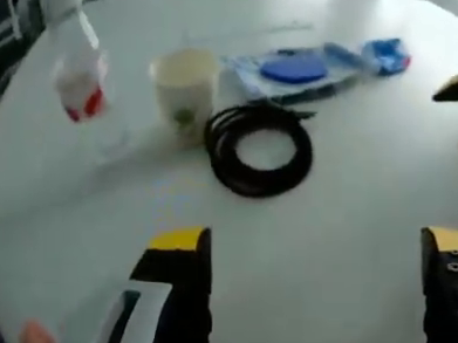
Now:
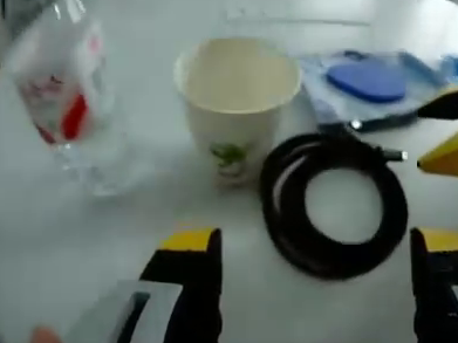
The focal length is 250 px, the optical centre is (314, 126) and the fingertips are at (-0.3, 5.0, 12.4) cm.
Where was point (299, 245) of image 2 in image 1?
[233, 175]
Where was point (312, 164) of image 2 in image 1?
[242, 126]
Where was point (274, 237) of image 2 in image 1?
[218, 174]
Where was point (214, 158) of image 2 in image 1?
[176, 123]
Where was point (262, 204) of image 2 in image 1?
[209, 155]
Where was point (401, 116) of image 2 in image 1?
[317, 90]
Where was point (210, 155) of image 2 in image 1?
[173, 121]
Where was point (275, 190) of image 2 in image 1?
[218, 145]
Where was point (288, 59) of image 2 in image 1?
[224, 60]
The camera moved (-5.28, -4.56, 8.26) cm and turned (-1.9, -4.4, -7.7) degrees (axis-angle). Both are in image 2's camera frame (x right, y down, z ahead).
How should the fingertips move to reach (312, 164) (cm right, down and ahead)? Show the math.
Match in image 1: (242, 126)
Lens distortion: small
Without the rotation = (242, 126) rotated by (1.9, 4.4, 7.7) degrees = (263, 110)
Disparity in y = 110 - 164 = -54 px
Pixels from centre = 110 - 126 = -16 px
Depth = (focal length * move down - pixels from centre * move ahead) / disparity = (250 * (-4.56) - (-16) * 8.26) / (-54) = (-1140 - (-132.16)) / (-54) = -1007.84 / (-54) = 18.7 cm
Right of the camera = (x - centre x) * depth / focal length = (312 - 314) * 18.7 / 250 = -0.1 cm
Down from the camera = (y - centre y) * depth / focal length = (164 - 126) * 18.7 / 250 = 2.8 cm
From the fingertips = (right, down, depth) - fingertips = (-0.1, 2.8, 18.7) - (-0.3, 5.0, 12.4) = (0.2, -2.2, 6.3) cm
Between the fingers? no
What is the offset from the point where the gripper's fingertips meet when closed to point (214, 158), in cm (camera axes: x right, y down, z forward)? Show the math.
Match in image 1: (176, 123)
Lens distortion: too large to triangulate
Depth ≈ 13.4 cm
Right of the camera ≈ -5.7 cm
Down from the camera ≈ 1.8 cm
From the fingertips = (right, down, depth) - fingertips = (-5.7, 1.8, 13.4) - (-0.3, 5.0, 12.4) = (-5.4, -3.2, 1.0) cm
Between the fingers? no
